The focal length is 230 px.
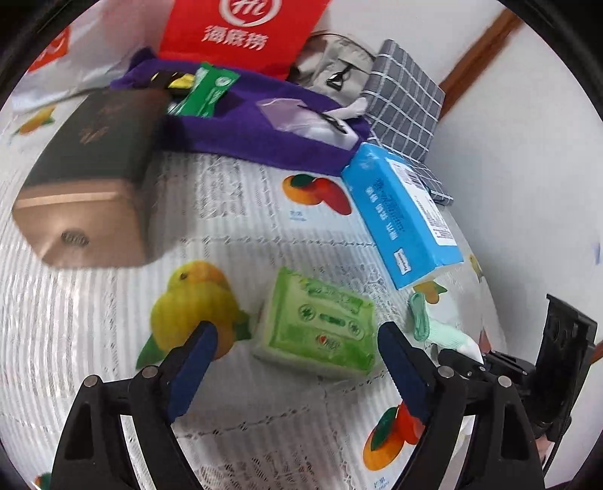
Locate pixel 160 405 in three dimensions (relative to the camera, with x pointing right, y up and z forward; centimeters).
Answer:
(-4.4, -4.6, 5.5)

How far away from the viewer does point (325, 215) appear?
0.223 m

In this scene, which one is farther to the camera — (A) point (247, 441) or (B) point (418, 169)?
(B) point (418, 169)

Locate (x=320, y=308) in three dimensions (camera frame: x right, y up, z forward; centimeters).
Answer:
(1.4, -2.7, 13.3)

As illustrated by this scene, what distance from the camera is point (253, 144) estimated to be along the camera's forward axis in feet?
0.642

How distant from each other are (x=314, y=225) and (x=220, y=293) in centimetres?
10.8

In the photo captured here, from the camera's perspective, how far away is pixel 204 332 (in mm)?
93

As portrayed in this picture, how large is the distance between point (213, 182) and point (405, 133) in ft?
1.443

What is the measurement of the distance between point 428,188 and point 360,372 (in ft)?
1.257

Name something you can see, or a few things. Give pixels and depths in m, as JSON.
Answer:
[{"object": "purple cloth", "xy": [264, 128], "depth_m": 0.189}, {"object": "green tissue pack", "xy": [322, 326], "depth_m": 0.128}]

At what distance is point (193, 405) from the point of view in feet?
0.317

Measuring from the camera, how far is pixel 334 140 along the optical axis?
269mm

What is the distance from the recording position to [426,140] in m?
0.447

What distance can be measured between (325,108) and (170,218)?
329 millimetres

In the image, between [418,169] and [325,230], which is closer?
[325,230]

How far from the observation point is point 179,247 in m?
0.140

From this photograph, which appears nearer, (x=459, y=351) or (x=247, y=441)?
(x=247, y=441)

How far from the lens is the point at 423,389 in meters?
0.063
